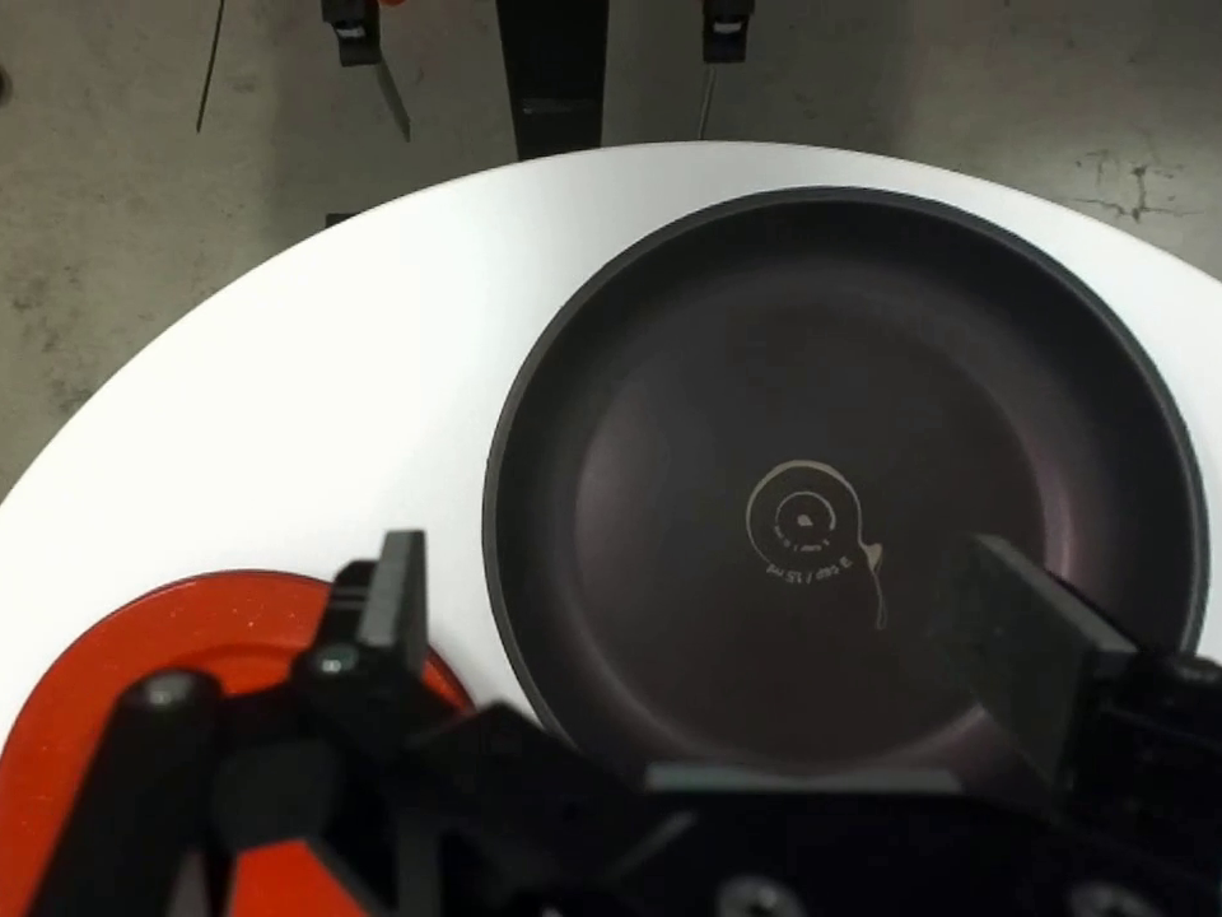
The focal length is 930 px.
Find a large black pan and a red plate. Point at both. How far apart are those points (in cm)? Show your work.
Large black pan: pixel (833, 386), depth ≈ 47.2 cm
Red plate: pixel (227, 625), depth ≈ 47.1 cm
Gap across the image ≈ 32.9 cm
Depth gap = 47.2 - 47.1 = 0.1 cm
Distance = √(gap across the image² + depth gap²) = √(32.9² + 0.1²) = 32.9 cm
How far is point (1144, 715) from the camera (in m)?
0.103
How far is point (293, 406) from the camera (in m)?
0.508
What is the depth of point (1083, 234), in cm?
47.2
